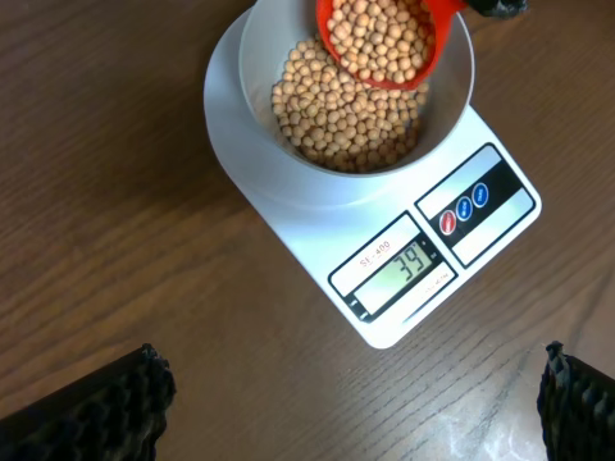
Quick sanity check: is the bowl at (x=254, y=64) closer than 30 cm to the end effector tips? Yes or no? Answer: Yes.
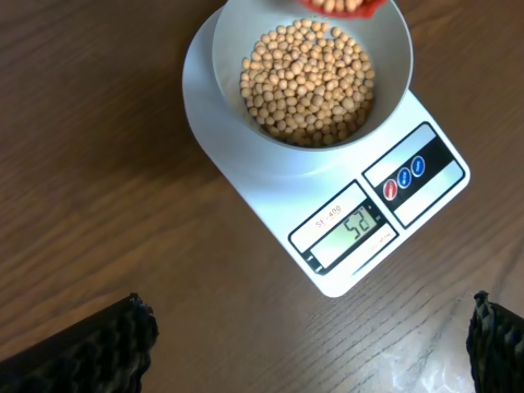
Quick sanity check: is the bowl at (x=395, y=60) closer than 30 cm to the end effector tips? Yes or no? Answer: Yes.
